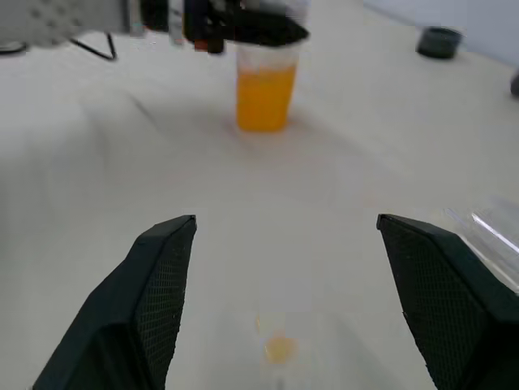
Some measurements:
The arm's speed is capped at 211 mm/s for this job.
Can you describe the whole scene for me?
A wrist camera looks out over a pale surface, with two dark, ridged gripper fingers at the lower left and right. At the top, another robot gripper is at a clear cup holding orange liquid. A small black round object sits at the upper right, and there is an orange spot on the surface near the bottom.
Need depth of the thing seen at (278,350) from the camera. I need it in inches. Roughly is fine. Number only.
7
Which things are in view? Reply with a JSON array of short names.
["two dark gripper fingers", "another robot gripper", "clear cup of orange liquid", "small black round object", "clear object at the right edge", "orange spot on the surface", "pale surface"]
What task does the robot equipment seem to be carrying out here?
Handling a cup of orange liquid
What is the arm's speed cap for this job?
211 mm/s
